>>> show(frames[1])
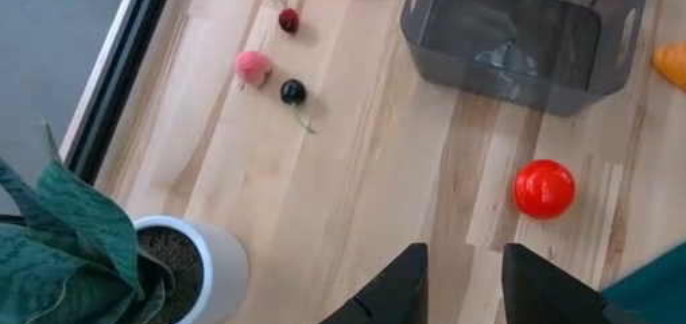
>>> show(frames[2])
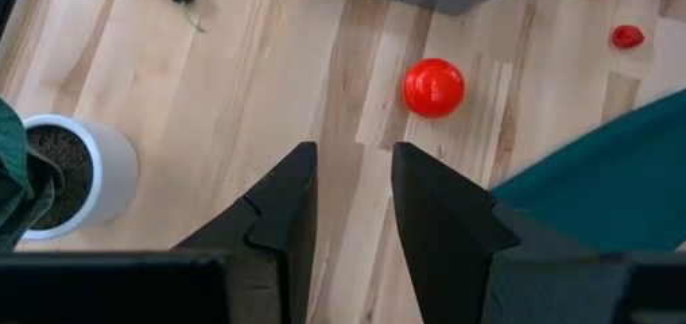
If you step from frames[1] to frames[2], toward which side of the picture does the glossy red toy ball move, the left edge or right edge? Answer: left edge
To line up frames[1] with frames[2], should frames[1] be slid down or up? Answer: up
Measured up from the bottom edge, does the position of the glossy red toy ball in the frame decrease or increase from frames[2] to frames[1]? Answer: decrease
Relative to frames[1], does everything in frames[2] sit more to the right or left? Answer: left
